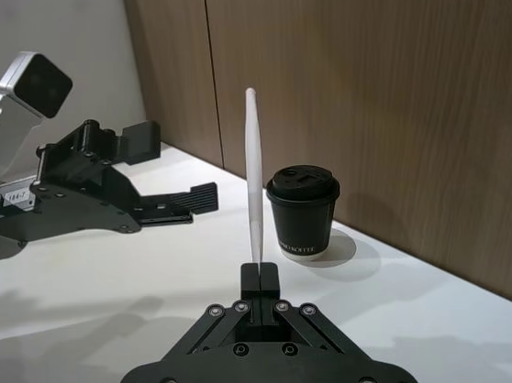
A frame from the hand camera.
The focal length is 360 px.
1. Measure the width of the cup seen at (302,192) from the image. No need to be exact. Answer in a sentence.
To grasp the cup seen at (302,192), the gripper must open about 7cm.
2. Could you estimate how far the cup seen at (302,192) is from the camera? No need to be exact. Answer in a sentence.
The distance from the camera to the cup seen at (302,192) is 42cm.
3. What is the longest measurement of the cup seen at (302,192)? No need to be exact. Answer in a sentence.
Physically, the cup seen at (302,192) is about 12cm in length.
